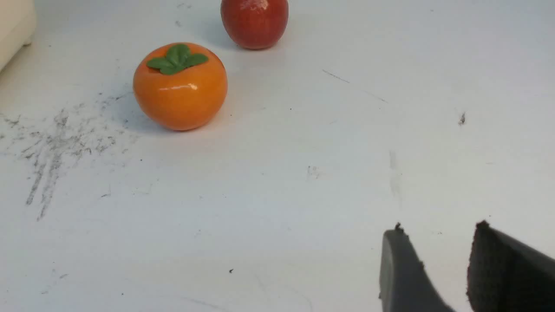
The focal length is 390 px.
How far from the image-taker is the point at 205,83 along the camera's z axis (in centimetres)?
33.6

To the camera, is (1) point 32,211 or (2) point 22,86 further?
(2) point 22,86

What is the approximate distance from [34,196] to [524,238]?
366 mm

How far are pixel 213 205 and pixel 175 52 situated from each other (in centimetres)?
14.8

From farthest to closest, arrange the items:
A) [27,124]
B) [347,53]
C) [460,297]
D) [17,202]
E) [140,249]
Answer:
1. [347,53]
2. [27,124]
3. [17,202]
4. [140,249]
5. [460,297]

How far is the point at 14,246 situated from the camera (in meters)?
0.281

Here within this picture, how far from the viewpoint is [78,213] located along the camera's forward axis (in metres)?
0.301

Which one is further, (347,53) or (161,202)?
(347,53)

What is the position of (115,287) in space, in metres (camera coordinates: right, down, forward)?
(-0.109, 0.080, 0.253)

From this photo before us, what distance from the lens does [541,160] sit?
32.2cm

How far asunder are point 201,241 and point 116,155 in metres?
0.130

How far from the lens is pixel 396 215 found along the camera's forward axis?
0.286 m

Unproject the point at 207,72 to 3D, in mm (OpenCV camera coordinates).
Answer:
(-67, -79, 340)

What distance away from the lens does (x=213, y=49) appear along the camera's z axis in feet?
1.611

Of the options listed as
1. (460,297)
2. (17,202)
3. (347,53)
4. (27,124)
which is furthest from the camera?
(347,53)

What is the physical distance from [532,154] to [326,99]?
0.617ft

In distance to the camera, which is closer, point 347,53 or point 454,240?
point 454,240

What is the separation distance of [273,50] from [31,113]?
0.272 meters

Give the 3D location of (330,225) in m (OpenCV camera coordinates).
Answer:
(0.032, 0.045, 0.282)

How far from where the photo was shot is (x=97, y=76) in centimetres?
45.2

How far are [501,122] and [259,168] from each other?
0.734 feet

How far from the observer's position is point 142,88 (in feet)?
1.093

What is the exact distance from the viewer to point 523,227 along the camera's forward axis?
27.4 centimetres
